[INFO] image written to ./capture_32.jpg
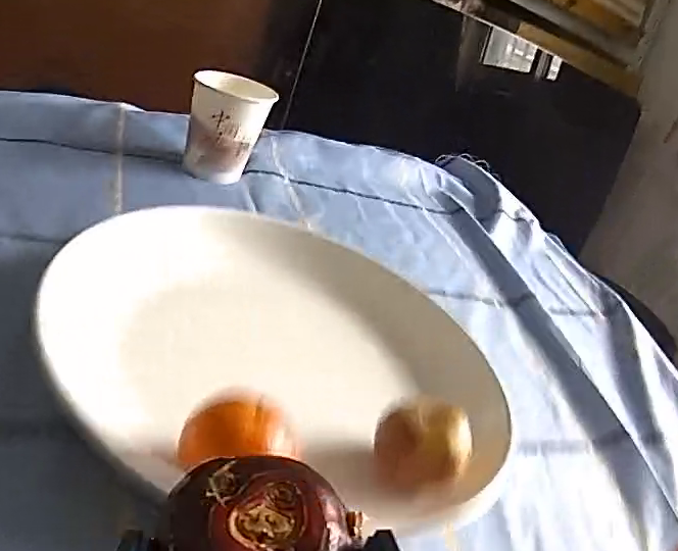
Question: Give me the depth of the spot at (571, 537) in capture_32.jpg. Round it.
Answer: 32 centimetres

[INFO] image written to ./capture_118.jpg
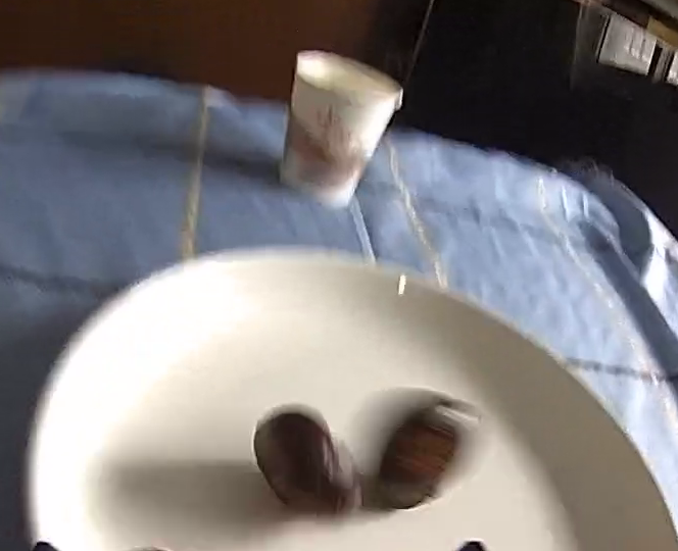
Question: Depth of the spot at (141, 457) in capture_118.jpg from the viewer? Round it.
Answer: 20 centimetres

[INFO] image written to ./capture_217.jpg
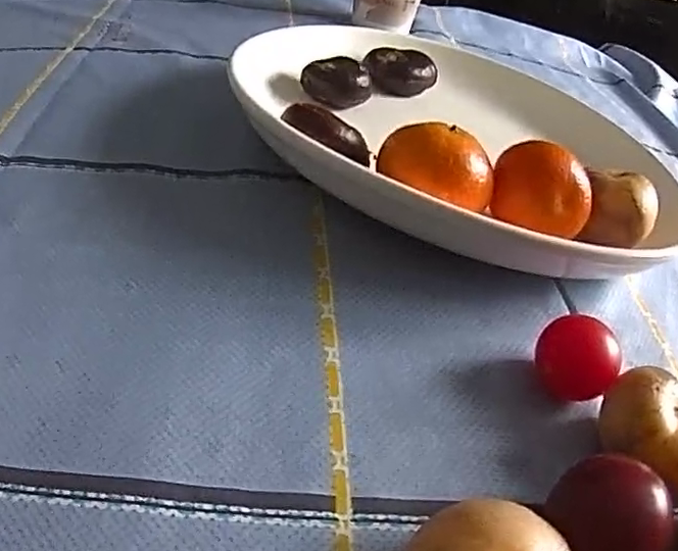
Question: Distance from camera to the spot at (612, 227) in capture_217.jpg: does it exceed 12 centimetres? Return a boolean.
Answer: True

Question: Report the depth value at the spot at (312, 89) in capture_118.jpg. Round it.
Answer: 39 centimetres

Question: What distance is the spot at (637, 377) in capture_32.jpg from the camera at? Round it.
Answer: 51 centimetres

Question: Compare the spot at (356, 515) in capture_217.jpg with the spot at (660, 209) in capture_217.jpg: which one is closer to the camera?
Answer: The spot at (356, 515) in capture_217.jpg

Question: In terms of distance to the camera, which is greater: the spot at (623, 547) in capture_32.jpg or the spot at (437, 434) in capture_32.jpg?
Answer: The spot at (623, 547) in capture_32.jpg

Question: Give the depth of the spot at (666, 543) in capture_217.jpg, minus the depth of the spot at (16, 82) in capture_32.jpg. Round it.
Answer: -100 centimetres

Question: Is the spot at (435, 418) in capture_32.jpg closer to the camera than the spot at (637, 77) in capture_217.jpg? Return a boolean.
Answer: True

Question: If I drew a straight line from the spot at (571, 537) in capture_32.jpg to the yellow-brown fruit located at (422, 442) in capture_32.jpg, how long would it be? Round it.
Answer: 13 centimetres

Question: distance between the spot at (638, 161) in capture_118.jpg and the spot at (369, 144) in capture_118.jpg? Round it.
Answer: 119 centimetres

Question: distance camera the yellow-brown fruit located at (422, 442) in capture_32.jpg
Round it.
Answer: 27 centimetres

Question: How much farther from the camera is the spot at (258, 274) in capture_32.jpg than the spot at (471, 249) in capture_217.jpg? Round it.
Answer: 17 centimetres

